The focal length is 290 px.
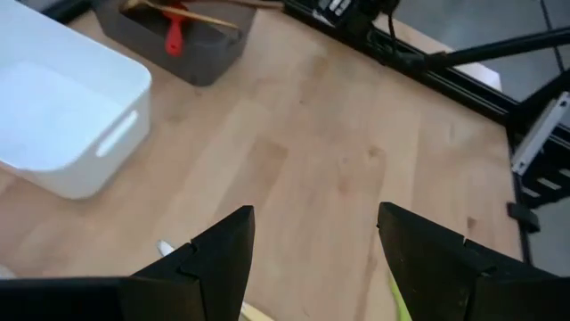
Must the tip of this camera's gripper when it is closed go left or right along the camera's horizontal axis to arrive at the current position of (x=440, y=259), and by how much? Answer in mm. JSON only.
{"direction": "right", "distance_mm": 27}

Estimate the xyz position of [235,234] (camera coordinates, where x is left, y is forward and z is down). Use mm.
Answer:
(15, 81, 20)

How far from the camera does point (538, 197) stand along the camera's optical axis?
634mm

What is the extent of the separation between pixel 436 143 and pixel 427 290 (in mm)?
459

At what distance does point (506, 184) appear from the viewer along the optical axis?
0.475 metres

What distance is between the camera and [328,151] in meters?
0.404

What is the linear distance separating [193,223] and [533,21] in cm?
419.5

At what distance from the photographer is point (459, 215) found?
0.414 metres

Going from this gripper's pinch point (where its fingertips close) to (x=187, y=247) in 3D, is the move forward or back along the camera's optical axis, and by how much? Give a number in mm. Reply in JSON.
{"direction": "back", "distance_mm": 38}

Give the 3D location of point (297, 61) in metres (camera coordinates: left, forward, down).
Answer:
(-0.018, 0.478, -0.170)

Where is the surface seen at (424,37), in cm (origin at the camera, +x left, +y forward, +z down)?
(-30.1, 62.8, -27.5)

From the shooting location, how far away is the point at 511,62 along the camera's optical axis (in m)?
2.301

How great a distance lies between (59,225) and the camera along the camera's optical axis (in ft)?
0.884

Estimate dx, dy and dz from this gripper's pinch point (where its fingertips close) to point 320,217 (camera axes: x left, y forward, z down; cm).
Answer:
(-3.0, 24.1, 4.6)

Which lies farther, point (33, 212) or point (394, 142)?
point (394, 142)

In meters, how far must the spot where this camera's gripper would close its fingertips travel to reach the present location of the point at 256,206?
0.231

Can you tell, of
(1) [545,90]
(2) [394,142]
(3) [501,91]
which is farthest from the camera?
(3) [501,91]

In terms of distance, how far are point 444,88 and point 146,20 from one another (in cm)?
51.9

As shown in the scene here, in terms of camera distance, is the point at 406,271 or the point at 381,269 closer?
the point at 406,271

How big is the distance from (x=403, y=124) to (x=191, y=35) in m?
0.349

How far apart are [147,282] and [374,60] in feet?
1.876

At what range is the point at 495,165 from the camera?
1.614ft

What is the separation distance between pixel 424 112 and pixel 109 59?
476mm

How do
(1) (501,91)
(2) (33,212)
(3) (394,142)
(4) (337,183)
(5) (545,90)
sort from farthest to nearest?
(1) (501,91) → (5) (545,90) → (3) (394,142) → (4) (337,183) → (2) (33,212)

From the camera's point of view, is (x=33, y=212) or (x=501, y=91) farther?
(x=501, y=91)

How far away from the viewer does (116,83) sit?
0.319m

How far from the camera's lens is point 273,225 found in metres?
0.329
